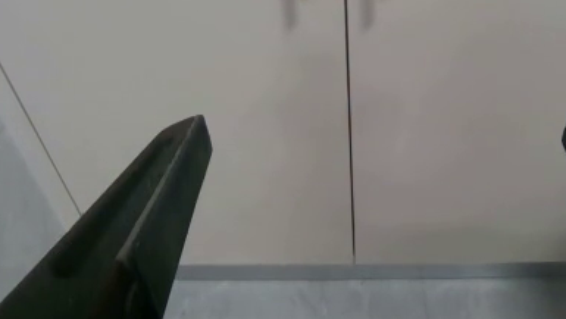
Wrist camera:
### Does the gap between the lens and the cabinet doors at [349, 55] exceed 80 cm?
no

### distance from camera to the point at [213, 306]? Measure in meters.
About 0.914 m from the camera.

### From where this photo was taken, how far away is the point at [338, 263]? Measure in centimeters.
80.1 cm or so.

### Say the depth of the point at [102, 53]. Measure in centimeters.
I'd say 58.3 cm.

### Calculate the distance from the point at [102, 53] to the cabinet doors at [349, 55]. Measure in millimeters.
That's roughly 283 mm.

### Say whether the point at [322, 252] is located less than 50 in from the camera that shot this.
yes

